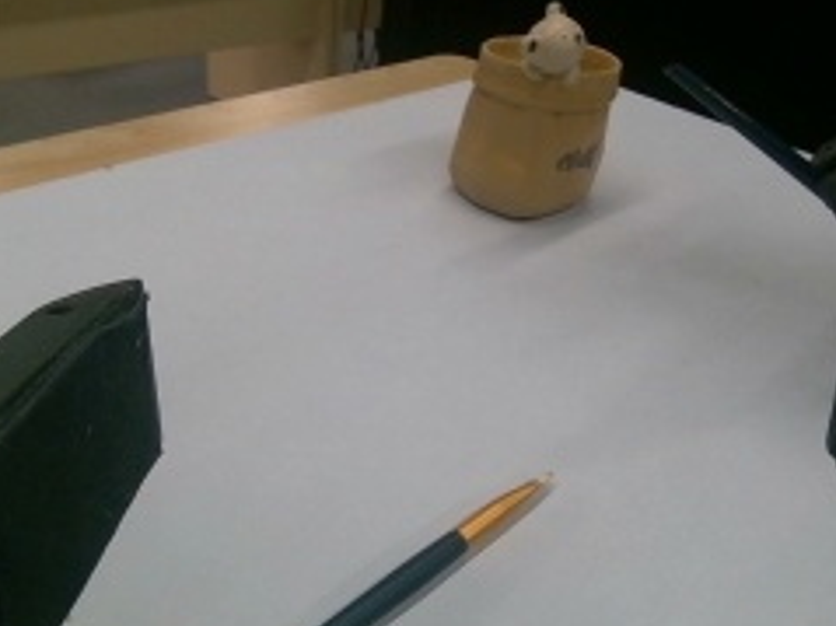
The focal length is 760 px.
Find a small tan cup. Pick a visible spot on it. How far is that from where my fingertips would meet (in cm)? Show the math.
Where the fingertips would meet: at (480, 357), depth ≈ 11.4 cm
Small tan cup: at (533, 134), depth ≈ 37.6 cm
Ahead = object depth - fingertip depth = 37.6 - 11.4 = 26.2 cm
Right of the fingertips ≈ 4.9 cm
Down from the fingertips ≈ -9.3 cm
Total distance = sqrt(ahead^2 + right^2 + down^2) = sqrt(26.2^2 + 4.9^2 + (-9.3)^2) = 28.2 cm
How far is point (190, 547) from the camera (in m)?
0.214
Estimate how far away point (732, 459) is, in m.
0.267
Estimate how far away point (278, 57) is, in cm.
196.6
